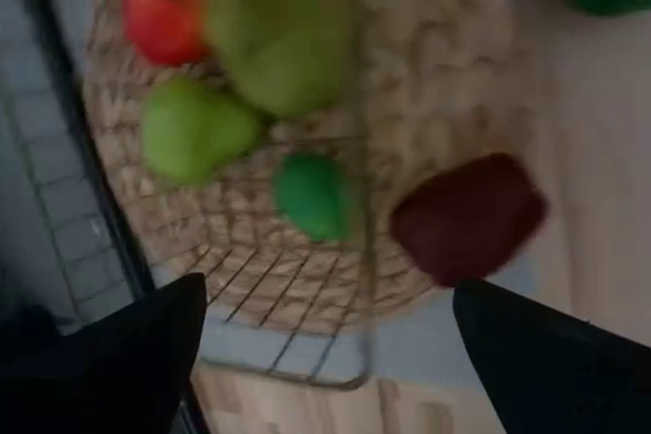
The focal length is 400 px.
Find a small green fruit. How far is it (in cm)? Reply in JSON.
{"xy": [315, 195], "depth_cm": 26.1}
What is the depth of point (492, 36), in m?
0.23
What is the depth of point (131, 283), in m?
0.43
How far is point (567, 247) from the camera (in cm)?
25.9
